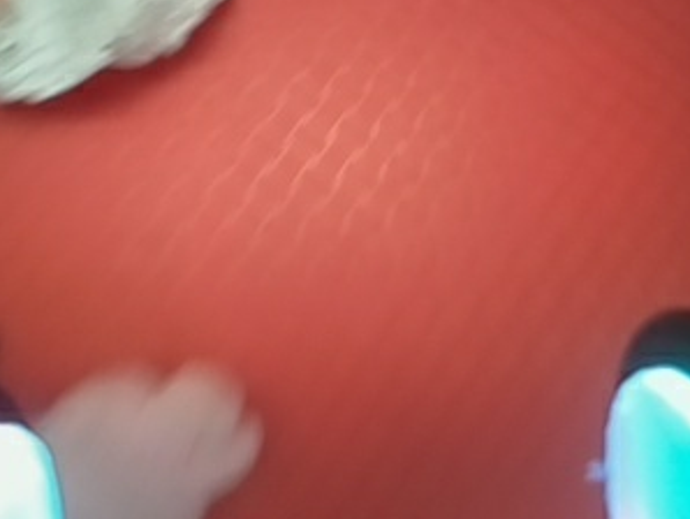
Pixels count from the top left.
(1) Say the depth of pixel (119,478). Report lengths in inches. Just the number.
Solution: 7.6
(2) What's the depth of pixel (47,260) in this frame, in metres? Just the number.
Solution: 0.206
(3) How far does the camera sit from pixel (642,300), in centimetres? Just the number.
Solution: 21.0
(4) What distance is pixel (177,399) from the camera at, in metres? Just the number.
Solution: 0.197
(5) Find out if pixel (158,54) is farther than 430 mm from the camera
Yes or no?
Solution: no
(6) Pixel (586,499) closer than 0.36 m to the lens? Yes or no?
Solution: yes
